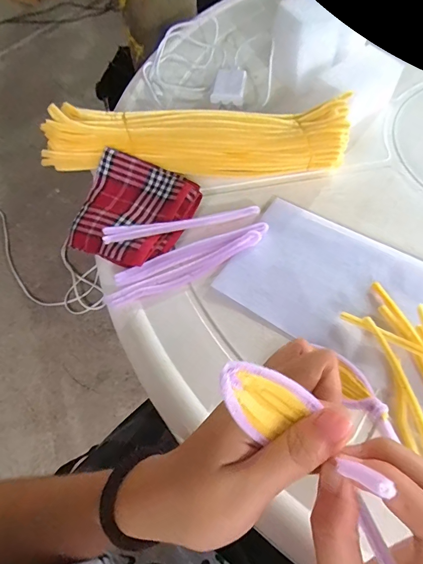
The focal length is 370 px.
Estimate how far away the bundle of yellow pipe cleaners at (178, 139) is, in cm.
37.6
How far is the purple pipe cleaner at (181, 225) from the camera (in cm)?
34.5
